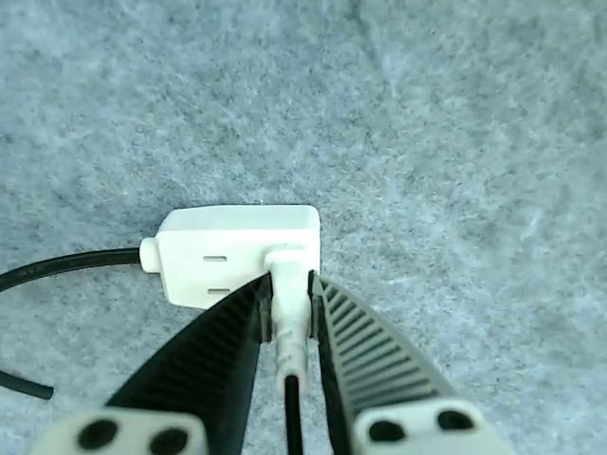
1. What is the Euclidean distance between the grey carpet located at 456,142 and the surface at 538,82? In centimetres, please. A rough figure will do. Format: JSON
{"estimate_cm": 2}
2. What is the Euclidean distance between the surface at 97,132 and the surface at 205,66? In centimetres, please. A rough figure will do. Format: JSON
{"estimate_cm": 3}
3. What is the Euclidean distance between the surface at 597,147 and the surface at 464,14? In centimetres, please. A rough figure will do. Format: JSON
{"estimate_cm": 4}
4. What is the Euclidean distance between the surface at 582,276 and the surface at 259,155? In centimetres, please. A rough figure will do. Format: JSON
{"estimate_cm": 9}
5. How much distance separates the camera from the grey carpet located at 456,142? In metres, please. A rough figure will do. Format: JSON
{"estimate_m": 0.10}
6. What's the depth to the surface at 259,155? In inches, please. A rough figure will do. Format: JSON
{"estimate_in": 4}
